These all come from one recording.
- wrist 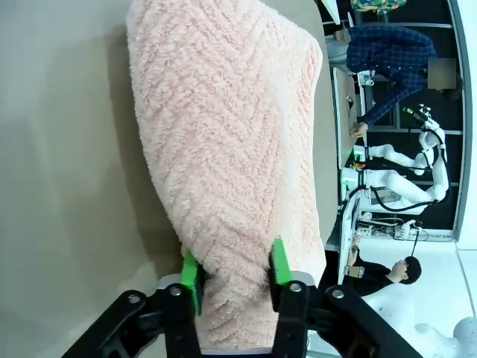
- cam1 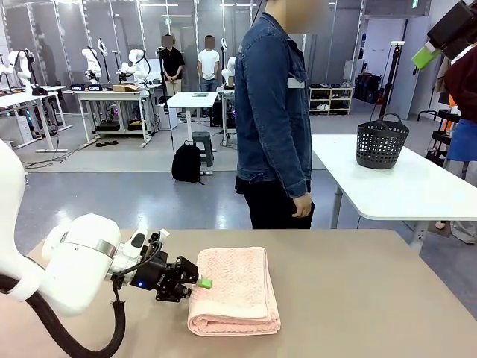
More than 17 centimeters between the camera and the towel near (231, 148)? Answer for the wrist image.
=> No.
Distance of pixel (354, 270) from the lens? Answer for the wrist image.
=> 203.3 centimeters.
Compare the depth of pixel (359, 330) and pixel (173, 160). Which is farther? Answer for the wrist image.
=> Pixel (173, 160).
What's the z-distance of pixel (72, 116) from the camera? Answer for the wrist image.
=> 10.7 centimeters.
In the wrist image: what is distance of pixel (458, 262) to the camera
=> 281.4 centimeters.
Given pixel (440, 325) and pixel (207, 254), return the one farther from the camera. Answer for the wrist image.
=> Pixel (440, 325).
